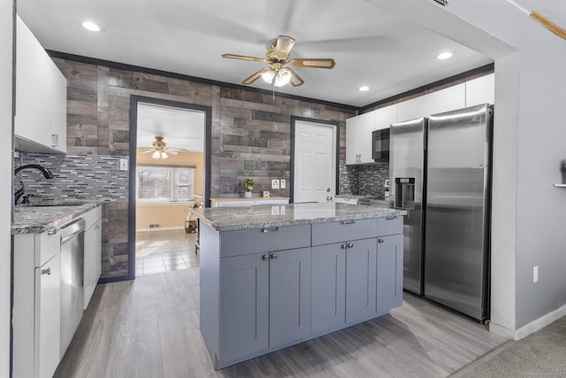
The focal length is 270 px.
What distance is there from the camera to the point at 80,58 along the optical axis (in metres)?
2.95

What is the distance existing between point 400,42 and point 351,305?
243 centimetres

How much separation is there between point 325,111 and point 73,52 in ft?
11.0

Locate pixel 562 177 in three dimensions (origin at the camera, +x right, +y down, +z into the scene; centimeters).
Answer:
(242, -10, 236)

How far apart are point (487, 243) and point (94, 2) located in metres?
3.69

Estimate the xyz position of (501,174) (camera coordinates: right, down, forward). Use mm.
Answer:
(1685, -109, 2094)

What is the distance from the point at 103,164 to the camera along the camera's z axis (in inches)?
121

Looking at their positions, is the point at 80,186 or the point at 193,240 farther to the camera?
the point at 193,240

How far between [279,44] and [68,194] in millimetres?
2660

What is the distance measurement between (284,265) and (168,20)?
87.9 inches

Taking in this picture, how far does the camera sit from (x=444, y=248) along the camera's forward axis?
2533 millimetres

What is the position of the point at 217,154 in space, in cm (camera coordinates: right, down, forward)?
(-88, -47, 368)

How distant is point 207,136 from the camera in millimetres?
3586

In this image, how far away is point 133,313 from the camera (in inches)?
94.2

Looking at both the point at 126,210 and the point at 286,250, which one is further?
the point at 126,210

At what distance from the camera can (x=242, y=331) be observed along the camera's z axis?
162cm

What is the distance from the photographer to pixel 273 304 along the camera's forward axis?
171 centimetres

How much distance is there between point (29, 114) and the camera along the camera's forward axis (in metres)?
2.03

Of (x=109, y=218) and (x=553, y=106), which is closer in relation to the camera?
(x=553, y=106)

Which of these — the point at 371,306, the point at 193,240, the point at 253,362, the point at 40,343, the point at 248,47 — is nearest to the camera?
the point at 40,343

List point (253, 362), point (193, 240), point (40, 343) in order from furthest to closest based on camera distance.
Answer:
point (193, 240)
point (253, 362)
point (40, 343)

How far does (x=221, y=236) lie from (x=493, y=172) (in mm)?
2156

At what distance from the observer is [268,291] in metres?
1.69
